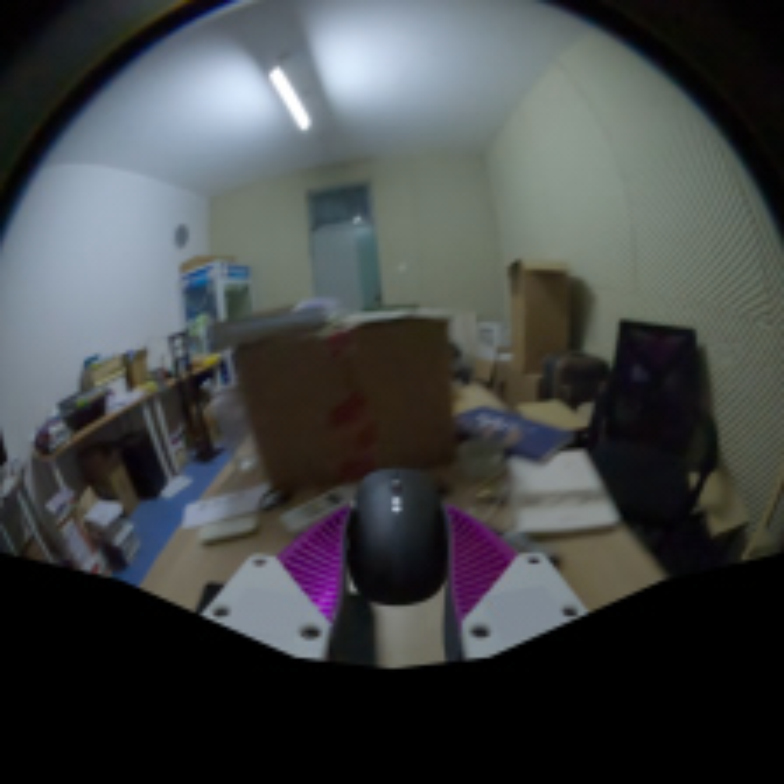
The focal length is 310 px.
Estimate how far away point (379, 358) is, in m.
0.544
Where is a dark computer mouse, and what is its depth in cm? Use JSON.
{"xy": [397, 547], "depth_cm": 12.2}
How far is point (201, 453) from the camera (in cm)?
230.1
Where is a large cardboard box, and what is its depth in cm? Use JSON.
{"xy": [327, 407], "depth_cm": 55.1}
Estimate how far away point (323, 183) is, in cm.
323.0
